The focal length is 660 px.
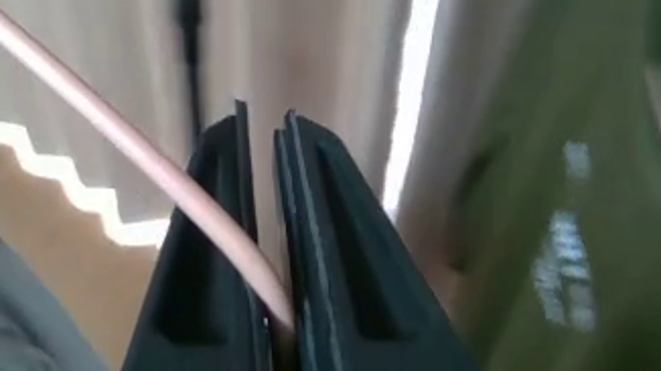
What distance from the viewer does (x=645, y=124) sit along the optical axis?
392 mm

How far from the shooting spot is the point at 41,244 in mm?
1342

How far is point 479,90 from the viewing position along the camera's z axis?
2.234 feet

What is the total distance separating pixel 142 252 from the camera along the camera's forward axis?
4.387 ft

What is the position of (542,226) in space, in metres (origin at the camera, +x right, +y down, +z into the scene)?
(0.152, 0.029, 0.522)

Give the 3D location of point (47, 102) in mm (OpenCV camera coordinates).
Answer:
(-539, -159, 1191)

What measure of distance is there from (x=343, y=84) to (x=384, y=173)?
0.117 meters

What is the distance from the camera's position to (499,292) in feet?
1.926

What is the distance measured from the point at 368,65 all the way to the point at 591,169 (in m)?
0.341

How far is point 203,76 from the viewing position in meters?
0.915

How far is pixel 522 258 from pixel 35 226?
3.738 feet

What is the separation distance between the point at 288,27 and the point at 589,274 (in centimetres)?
46.8

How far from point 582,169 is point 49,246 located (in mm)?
1166

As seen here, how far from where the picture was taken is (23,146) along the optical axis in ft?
4.344

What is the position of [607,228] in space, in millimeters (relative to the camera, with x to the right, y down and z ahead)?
(161, 25, 427)

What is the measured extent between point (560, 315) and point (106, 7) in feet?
2.375

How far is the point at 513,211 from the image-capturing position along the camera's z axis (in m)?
0.592

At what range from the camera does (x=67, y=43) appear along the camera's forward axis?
3.113 ft
